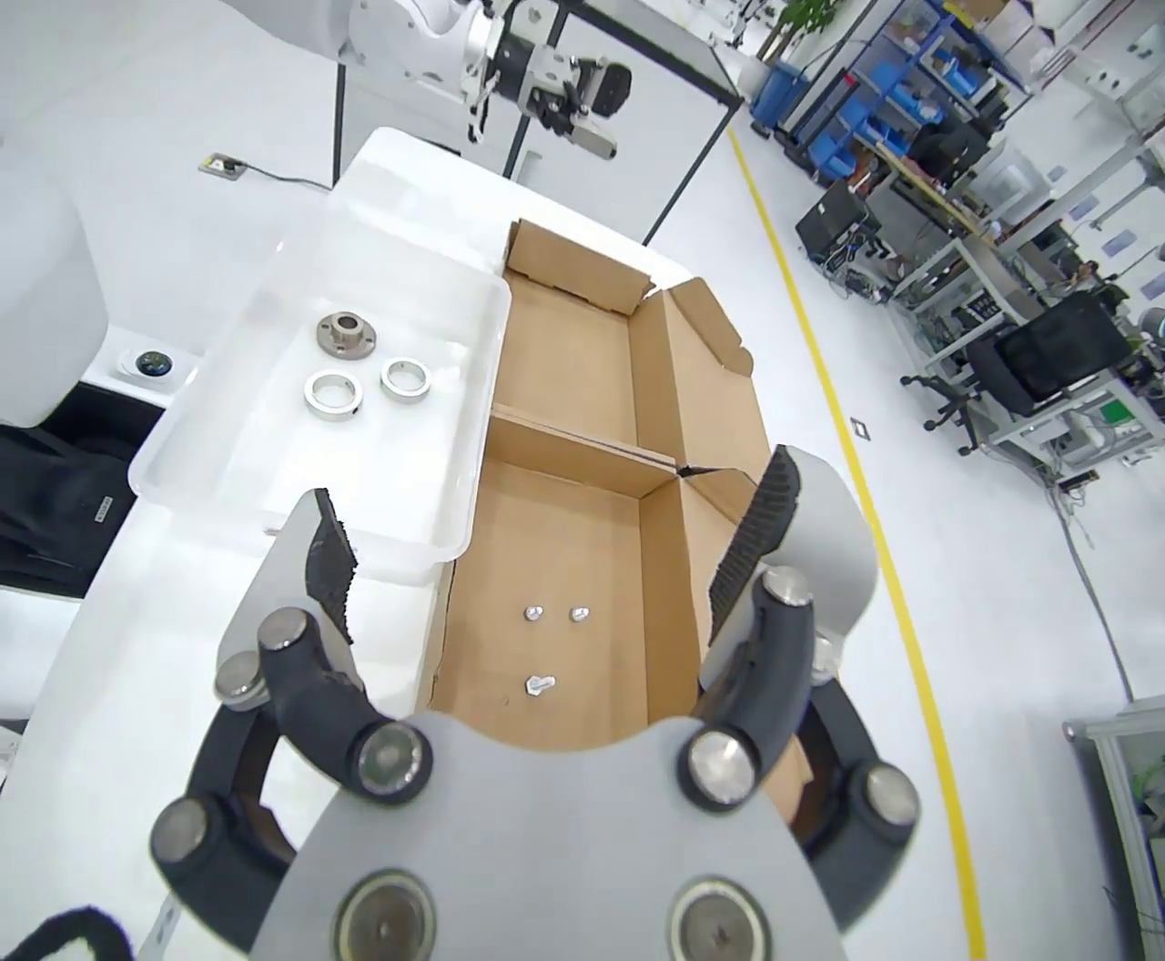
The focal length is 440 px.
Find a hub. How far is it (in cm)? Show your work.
Location: (344, 331)
Edges: (346, 311), (346, 359)
Apparent size = 359 - 311 = 48 px
Real size ~ 4.9 cm
Depth = focal length * real size / apparent size = 440 * 4.9 / 48 = 44.9 cm
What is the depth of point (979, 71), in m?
3.85
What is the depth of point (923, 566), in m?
1.95
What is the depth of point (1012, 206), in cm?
317.4
